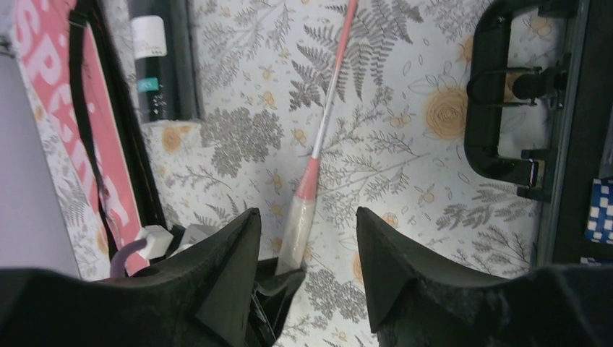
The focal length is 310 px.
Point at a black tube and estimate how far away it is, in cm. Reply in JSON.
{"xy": [158, 16], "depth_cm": 35.3}
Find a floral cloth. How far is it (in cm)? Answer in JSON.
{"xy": [228, 160], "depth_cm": 40.0}
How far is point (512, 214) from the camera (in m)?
0.260
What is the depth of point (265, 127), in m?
0.367
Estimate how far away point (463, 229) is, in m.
0.280
